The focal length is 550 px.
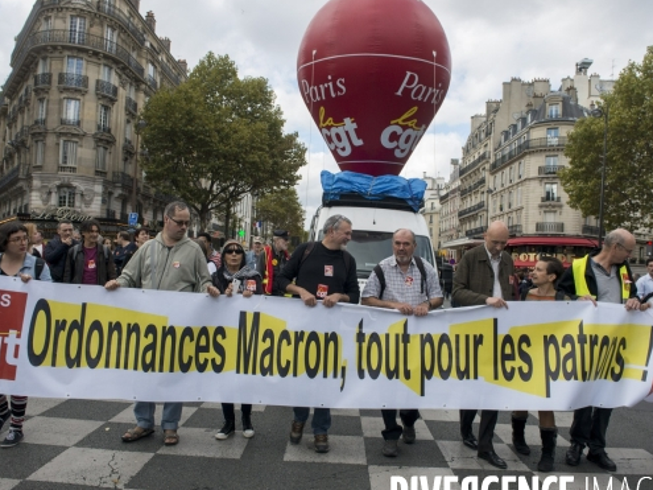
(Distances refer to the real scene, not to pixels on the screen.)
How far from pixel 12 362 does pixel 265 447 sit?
2108mm

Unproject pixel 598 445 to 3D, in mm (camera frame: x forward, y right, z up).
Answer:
(4322, 2172, -1603)

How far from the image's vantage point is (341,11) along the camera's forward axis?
10557 millimetres

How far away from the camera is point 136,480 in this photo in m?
3.75

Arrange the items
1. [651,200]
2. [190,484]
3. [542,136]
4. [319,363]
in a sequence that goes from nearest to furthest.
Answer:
[190,484]
[319,363]
[651,200]
[542,136]

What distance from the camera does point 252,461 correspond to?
4.15 meters

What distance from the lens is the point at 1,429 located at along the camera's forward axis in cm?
459

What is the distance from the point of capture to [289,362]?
4.37m

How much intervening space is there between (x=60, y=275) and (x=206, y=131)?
2964cm

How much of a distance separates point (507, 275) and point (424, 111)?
6803mm

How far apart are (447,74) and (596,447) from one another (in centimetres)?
851

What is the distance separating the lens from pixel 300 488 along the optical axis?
12.1 feet

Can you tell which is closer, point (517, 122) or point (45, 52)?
point (45, 52)

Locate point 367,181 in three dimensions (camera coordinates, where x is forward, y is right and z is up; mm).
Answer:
(8909, 666, 1027)

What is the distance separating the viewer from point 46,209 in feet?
118

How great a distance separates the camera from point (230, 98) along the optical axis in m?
37.1

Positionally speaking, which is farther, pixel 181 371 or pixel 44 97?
pixel 44 97

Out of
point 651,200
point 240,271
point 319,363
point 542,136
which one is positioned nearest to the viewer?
point 319,363

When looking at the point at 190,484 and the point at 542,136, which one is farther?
the point at 542,136

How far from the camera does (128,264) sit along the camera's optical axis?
4.69 m

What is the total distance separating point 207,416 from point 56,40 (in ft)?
126

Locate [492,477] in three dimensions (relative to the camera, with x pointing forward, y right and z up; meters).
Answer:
(4.02, 1.23, -1.72)

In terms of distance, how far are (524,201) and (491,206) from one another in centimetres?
1032
